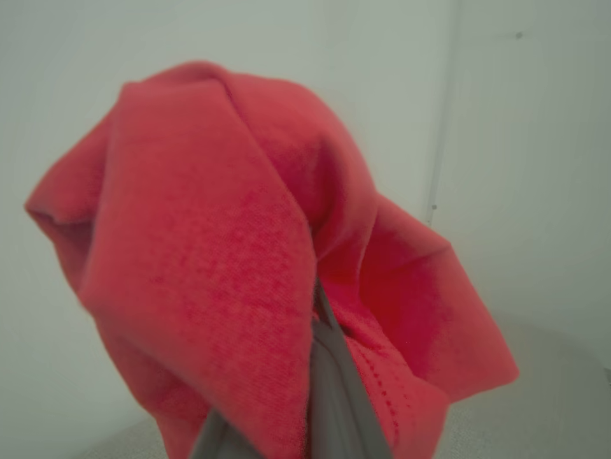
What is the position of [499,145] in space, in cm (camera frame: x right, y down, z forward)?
(48.9, -21.2, 83.1)

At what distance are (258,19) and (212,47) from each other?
9.1 centimetres

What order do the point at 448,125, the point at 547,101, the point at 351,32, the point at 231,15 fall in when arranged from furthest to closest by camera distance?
1. the point at 448,125
2. the point at 547,101
3. the point at 351,32
4. the point at 231,15

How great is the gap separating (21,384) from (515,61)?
111.8 centimetres

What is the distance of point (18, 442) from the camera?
1.232 ft

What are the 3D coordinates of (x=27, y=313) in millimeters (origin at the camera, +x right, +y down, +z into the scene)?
(-347, 104, 358)

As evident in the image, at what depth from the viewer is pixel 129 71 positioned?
381mm

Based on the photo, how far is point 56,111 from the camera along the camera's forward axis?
33.9 cm

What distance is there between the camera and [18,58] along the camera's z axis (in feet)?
0.995

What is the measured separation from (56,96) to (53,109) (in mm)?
14

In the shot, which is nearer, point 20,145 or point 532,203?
point 20,145

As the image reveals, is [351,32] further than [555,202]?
No

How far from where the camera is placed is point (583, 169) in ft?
2.423

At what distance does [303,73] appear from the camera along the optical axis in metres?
0.566

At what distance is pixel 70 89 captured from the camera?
1.129 ft

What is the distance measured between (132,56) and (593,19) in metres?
0.876

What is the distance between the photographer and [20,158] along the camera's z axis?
1.061ft

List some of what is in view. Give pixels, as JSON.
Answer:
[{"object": "red garment", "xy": [199, 255]}]
